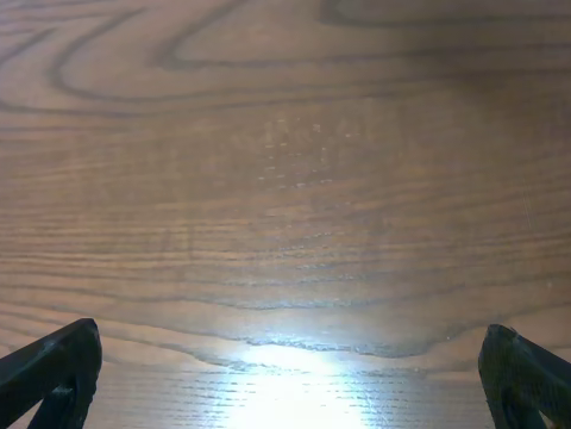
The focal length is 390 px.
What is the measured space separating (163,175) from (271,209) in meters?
0.093

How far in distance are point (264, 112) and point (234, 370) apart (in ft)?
0.630

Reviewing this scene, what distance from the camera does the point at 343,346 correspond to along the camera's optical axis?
26.7 centimetres

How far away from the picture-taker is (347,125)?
26.9 centimetres

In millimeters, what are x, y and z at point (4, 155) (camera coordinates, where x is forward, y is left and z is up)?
(348, 254, 53)

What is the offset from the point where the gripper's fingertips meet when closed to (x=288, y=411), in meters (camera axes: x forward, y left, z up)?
(0.182, -0.001, -0.107)

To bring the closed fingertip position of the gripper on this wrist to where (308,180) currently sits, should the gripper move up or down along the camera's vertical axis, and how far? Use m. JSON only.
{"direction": "up", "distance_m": 0.059}

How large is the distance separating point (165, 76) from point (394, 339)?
0.261 meters

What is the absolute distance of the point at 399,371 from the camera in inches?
10.14

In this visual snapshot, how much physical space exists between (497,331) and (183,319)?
25.3 cm

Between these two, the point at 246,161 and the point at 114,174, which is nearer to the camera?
the point at 246,161

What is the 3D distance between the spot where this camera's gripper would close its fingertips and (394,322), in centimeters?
18.3

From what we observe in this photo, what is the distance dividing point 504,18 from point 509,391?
251 mm

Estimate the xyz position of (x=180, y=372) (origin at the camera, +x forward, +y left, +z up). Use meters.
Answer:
(0.299, 0.081, -0.122)

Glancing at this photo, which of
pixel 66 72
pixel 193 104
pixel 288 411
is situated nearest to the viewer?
pixel 288 411

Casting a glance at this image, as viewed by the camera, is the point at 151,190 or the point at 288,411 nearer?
the point at 288,411

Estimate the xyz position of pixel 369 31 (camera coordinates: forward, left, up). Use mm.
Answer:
(267, -59, 127)

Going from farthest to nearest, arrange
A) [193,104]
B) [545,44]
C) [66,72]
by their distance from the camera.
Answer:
[66,72] > [193,104] > [545,44]

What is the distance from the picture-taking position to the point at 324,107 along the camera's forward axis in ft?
0.899

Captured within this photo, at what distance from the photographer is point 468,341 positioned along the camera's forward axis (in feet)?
0.810

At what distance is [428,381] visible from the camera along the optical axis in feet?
0.829

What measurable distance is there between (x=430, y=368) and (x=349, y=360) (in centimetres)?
5.3

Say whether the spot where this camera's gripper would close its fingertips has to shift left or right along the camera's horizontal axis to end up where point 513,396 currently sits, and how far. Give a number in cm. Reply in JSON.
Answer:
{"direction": "right", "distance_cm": 4.6}

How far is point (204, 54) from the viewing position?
11.75 inches

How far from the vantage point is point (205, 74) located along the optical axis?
29.8 centimetres

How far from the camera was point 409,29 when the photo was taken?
0.852 feet

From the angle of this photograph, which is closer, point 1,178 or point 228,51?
point 228,51
